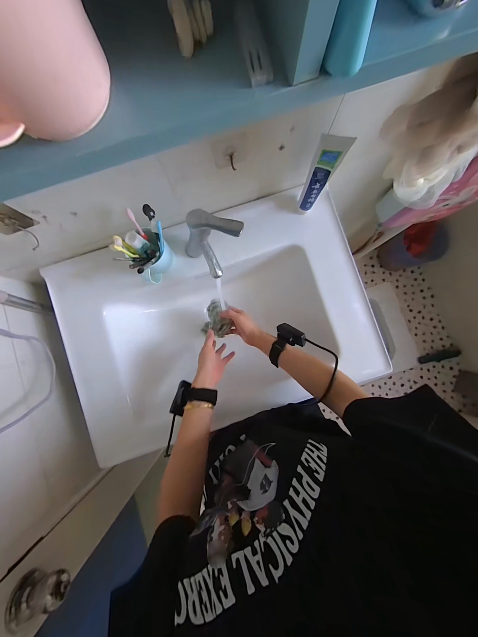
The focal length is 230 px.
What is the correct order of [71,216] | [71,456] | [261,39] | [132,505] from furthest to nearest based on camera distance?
[132,505]
[71,456]
[71,216]
[261,39]

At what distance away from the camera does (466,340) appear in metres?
1.59

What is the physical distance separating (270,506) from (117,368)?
45.7 cm

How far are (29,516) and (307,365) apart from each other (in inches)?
23.83

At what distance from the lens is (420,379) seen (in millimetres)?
1327

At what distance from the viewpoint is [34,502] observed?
45.8 cm

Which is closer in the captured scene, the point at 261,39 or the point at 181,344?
the point at 261,39

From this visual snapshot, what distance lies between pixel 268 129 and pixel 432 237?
1.22m

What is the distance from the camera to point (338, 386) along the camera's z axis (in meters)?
0.43

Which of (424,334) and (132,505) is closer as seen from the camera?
(132,505)

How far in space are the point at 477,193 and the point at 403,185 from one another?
51.3 centimetres

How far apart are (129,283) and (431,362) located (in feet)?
5.13

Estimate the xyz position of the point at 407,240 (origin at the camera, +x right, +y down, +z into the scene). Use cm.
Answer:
(85.7, -39.6, 119.0)

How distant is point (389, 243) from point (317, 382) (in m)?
1.17

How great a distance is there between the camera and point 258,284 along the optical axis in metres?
0.68

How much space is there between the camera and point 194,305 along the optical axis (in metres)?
0.70

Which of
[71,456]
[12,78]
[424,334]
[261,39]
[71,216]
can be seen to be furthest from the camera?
[424,334]

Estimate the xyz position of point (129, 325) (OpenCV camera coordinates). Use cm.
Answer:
(-28.0, 1.7, 59.5)

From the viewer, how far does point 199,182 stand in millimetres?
435

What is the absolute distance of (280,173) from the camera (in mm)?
482

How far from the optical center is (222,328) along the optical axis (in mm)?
599

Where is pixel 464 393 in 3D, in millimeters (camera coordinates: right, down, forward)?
(1245, 415, 1290)

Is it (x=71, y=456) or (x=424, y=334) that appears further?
(x=424, y=334)
